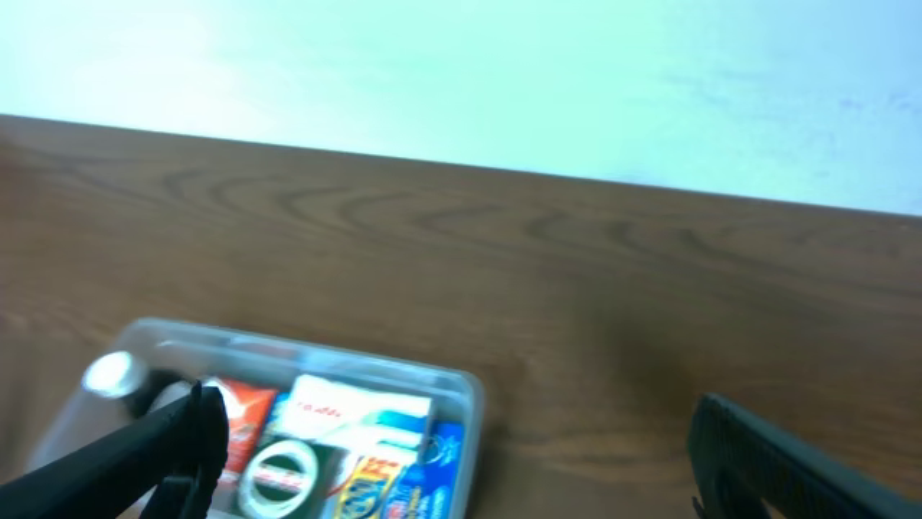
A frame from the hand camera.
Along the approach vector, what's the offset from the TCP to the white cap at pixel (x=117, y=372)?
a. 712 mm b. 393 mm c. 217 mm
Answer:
c. 217 mm
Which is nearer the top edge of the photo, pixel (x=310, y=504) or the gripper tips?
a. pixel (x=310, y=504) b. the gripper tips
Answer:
b. the gripper tips
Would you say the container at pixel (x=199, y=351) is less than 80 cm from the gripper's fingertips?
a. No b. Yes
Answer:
b. Yes
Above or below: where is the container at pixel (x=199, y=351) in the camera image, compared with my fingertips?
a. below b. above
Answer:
b. above
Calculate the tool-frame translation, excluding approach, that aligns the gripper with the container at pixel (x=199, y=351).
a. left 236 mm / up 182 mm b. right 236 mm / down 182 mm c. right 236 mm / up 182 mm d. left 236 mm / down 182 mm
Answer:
d. left 236 mm / down 182 mm
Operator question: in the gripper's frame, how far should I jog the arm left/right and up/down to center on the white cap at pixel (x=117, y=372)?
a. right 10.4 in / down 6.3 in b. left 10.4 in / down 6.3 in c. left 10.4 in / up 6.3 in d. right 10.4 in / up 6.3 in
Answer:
b. left 10.4 in / down 6.3 in
